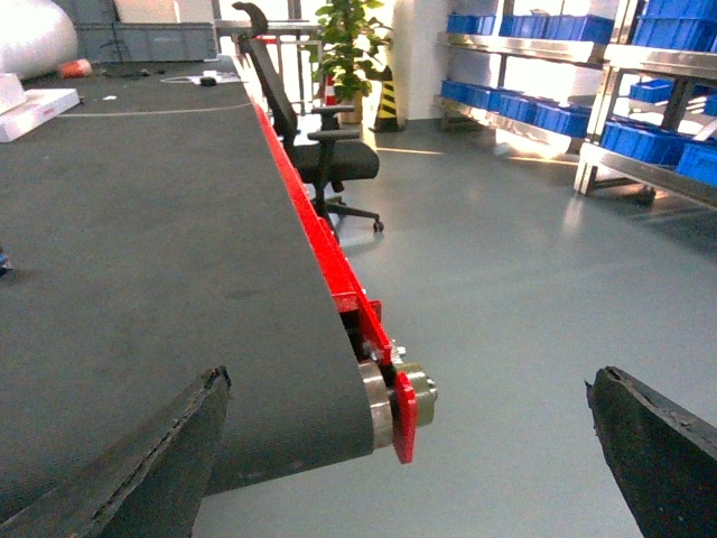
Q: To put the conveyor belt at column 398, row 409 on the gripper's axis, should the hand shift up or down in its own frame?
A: down
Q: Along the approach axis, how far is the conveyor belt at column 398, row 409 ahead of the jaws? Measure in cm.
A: 22.7
